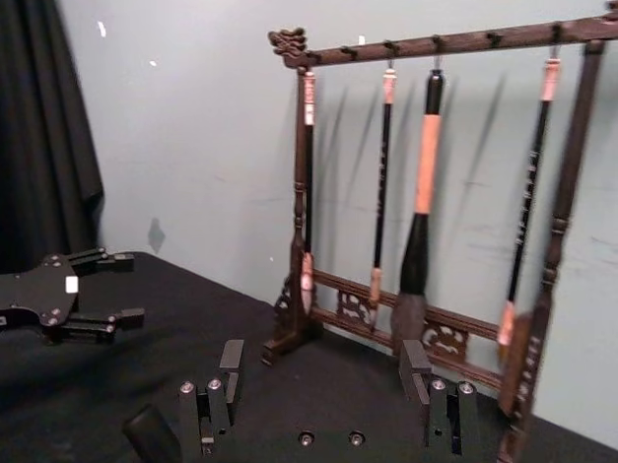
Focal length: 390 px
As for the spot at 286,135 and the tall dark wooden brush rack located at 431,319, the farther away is the spot at 286,135.
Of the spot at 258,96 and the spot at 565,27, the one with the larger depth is the spot at 258,96.
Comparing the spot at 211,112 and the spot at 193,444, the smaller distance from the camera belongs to the spot at 193,444.
